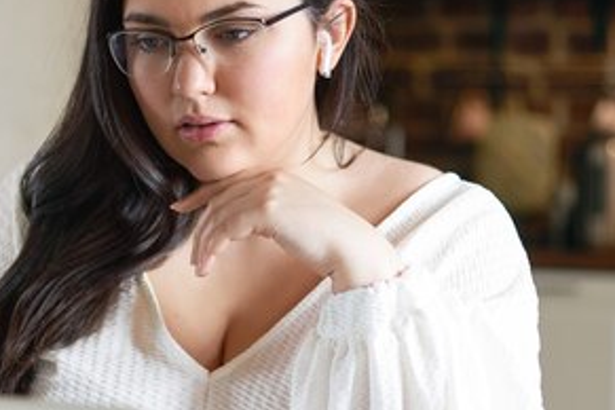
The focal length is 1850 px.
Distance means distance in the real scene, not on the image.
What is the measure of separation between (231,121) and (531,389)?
0.39 m

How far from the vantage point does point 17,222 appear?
2040 mm

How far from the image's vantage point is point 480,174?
4315 millimetres

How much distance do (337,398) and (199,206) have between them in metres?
0.26

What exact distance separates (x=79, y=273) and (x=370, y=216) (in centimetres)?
32

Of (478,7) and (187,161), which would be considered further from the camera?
(478,7)

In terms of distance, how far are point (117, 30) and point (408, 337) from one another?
497 mm

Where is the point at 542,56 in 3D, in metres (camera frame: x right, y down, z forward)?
(0.55, -0.35, 4.37)

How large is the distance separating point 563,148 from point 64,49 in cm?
119

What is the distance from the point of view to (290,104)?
1.85 metres

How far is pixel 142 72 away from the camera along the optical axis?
6.00 ft

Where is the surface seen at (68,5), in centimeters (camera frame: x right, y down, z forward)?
(-51, -43, 397)

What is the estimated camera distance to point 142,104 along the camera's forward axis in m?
1.87

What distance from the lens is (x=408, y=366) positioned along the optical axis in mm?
1689

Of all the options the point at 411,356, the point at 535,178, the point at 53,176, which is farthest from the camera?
the point at 535,178

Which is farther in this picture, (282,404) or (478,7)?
(478,7)

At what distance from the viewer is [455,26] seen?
4416 mm

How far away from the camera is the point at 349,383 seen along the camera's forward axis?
1712mm

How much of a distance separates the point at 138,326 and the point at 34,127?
2.12m

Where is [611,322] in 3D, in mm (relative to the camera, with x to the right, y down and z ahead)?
(612, 237, 3769)

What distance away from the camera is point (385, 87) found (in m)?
4.40

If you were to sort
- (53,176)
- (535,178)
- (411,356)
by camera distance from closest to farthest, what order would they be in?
(411,356)
(53,176)
(535,178)

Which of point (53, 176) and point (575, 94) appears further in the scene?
point (575, 94)
